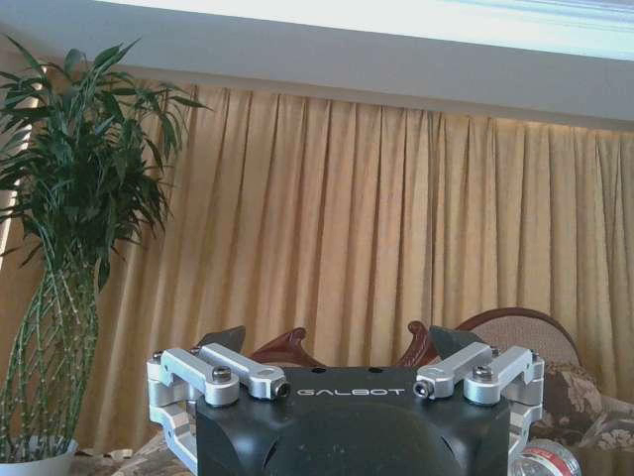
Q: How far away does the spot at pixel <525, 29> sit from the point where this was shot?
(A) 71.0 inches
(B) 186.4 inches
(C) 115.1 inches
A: (A) 71.0 inches
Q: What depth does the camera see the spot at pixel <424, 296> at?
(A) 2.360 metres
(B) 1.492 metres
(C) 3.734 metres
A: (A) 2.360 metres
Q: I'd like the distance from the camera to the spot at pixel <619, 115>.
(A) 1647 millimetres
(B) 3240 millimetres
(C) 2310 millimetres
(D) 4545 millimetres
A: (C) 2310 millimetres
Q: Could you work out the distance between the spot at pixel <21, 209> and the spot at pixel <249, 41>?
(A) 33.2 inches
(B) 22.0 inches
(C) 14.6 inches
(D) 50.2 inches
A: (D) 50.2 inches
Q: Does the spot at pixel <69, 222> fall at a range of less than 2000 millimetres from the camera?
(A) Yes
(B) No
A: (A) Yes
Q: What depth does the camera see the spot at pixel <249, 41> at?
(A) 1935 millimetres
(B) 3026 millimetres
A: (A) 1935 millimetres
